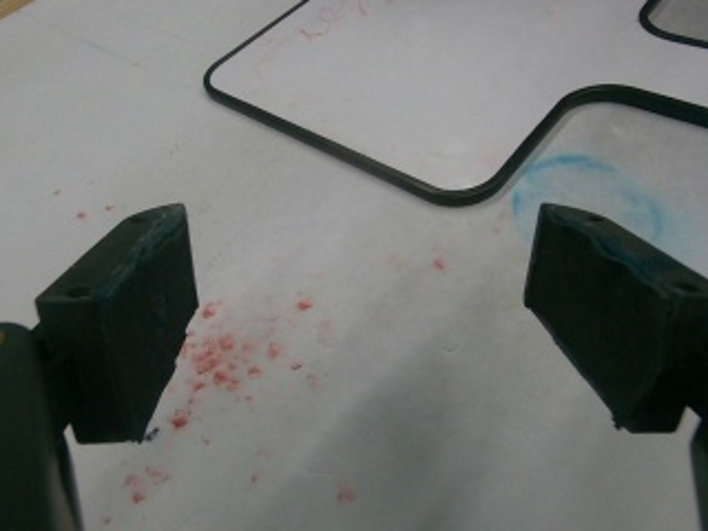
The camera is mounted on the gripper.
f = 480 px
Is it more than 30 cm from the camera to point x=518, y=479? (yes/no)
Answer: no
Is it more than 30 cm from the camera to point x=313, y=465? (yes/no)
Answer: no
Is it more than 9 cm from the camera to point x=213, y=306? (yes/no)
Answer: yes
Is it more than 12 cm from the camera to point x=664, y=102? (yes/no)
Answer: yes
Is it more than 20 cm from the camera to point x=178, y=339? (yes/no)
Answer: no
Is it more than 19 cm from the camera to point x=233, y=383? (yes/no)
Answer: no
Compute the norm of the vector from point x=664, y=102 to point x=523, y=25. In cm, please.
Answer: 7.5
